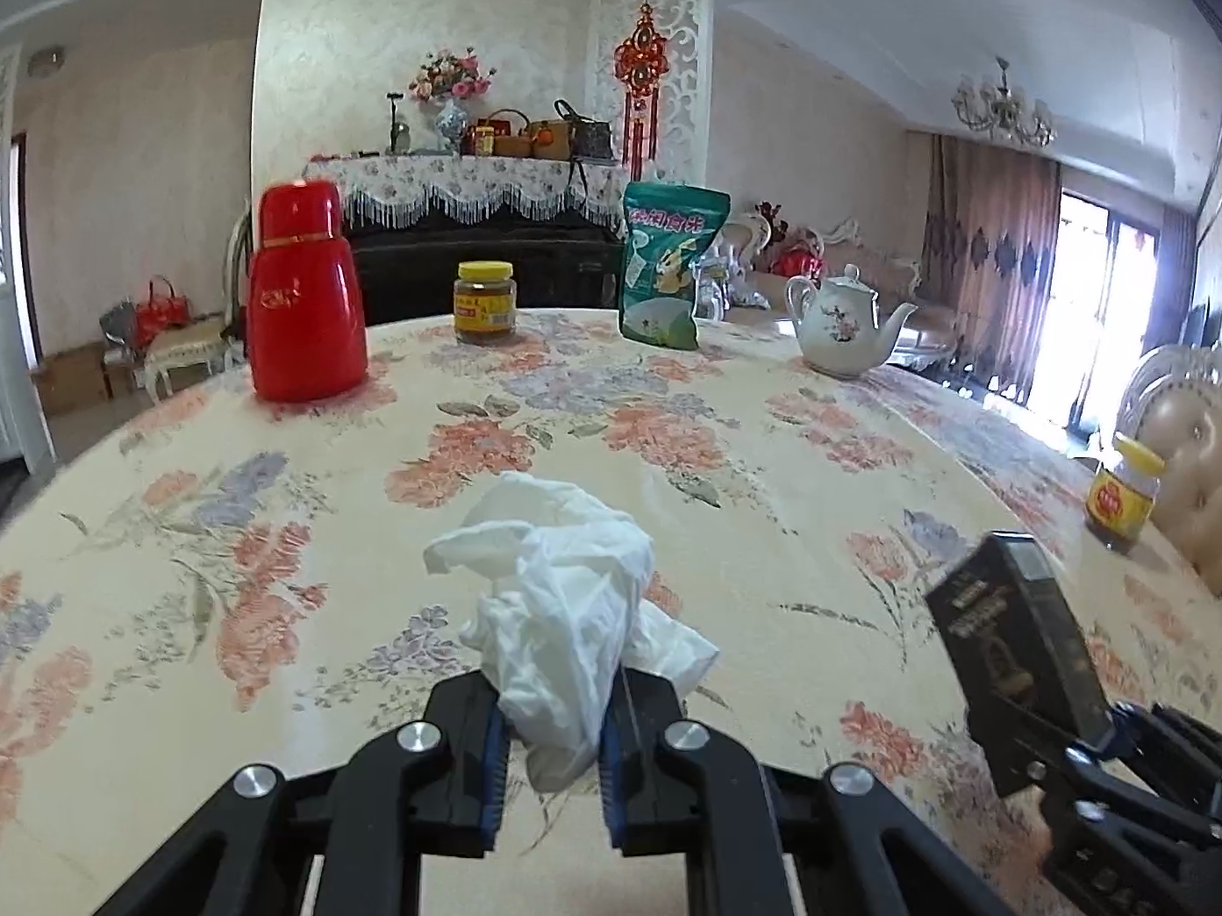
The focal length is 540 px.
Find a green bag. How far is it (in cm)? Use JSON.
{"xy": [670, 223], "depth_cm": 69.1}
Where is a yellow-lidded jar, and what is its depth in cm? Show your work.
Position in the image: (485, 290)
Endpoints: (453, 301), (516, 301)
Apparent span = 516 - 453 = 63 px
True span: about 8.6 cm
Depth = focal length * true span / apparent span = 540 * 8.6 / 63 = 73.7 cm
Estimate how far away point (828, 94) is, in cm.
302.0
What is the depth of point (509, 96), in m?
2.222
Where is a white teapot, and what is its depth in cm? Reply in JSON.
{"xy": [841, 338], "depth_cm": 66.7}
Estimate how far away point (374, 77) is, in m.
1.882
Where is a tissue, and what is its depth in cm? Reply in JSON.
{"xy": [563, 611], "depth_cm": 8.3}
